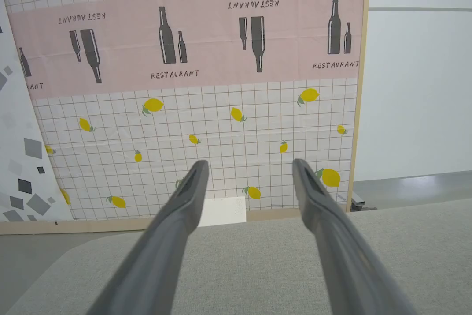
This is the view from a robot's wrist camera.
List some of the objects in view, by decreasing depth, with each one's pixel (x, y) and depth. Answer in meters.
1. lemon print backdrop panel: [121, 154]; 0.858 m
2. white board: [230, 210]; 0.840 m

